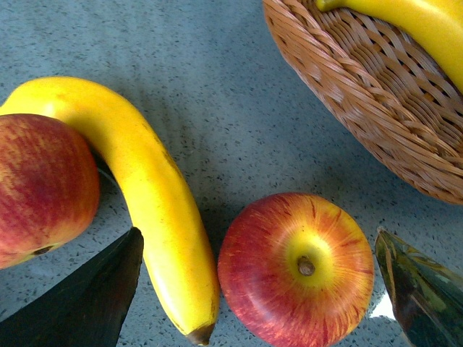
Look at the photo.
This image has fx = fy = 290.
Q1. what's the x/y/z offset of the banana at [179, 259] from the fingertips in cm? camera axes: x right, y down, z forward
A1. -3.5, 2.0, 4.4

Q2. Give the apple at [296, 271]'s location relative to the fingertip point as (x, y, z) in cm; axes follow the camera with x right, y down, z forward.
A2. 2.0, 1.9, 2.3

